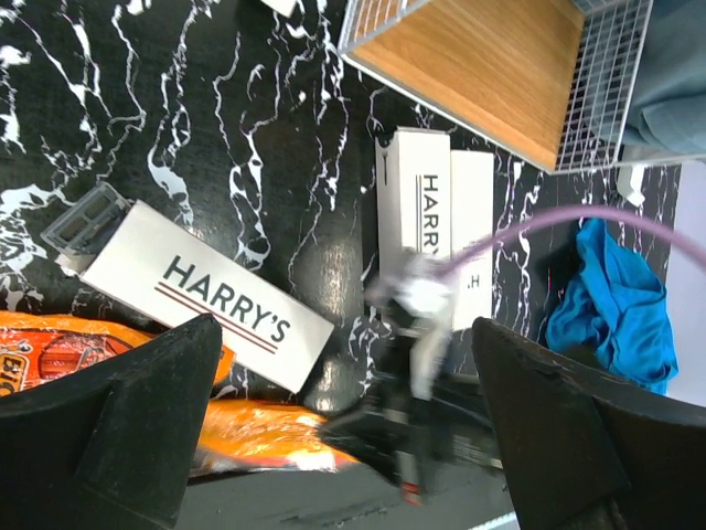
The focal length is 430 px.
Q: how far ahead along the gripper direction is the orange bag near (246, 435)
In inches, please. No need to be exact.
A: 1 in
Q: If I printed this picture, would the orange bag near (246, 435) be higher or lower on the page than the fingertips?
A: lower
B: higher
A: A
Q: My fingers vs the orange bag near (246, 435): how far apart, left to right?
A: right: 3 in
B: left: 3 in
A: B
